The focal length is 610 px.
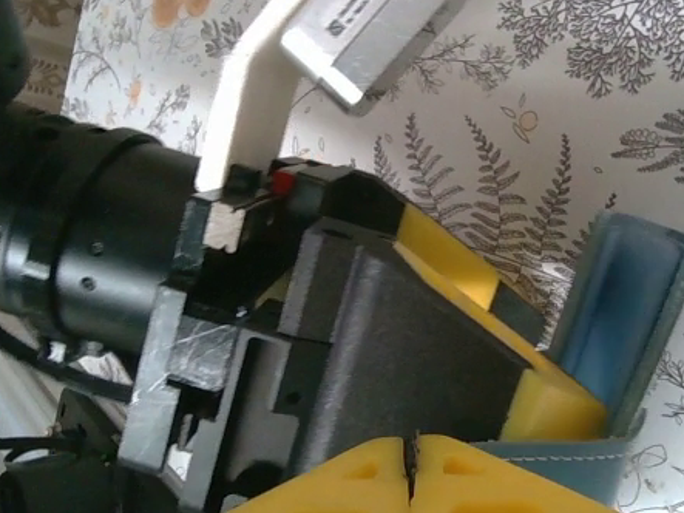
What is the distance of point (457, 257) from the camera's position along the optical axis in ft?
0.643

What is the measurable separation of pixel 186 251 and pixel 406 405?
5.4cm

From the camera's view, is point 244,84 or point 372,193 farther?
point 372,193

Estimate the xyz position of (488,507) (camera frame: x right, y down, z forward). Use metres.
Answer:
(0.017, 0.029, 0.069)

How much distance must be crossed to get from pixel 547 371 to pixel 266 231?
0.073 meters

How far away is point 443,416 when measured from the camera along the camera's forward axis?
110 millimetres

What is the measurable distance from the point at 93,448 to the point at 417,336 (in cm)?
37.3

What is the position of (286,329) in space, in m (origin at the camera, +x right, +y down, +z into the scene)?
(-0.010, 0.014, 0.115)

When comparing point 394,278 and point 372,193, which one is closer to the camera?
point 394,278

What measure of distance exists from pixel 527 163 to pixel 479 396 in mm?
128

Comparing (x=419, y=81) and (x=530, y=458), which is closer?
(x=530, y=458)

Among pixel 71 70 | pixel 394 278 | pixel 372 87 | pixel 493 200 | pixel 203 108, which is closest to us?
pixel 394 278

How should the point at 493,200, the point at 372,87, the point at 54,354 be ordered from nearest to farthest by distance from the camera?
the point at 372,87 → the point at 54,354 → the point at 493,200

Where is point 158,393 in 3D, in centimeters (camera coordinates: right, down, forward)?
(-3.7, 2.7, 12.6)

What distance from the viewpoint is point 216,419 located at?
0.121 m

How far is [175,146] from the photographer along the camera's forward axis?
390mm

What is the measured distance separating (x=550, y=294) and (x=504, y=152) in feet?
0.184

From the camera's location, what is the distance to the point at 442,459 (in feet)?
0.266

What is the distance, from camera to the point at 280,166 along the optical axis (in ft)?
0.554

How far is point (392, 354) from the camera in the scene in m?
0.109

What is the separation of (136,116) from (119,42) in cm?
7.1

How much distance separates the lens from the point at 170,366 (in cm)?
12.4

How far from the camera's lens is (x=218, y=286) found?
13.2 centimetres
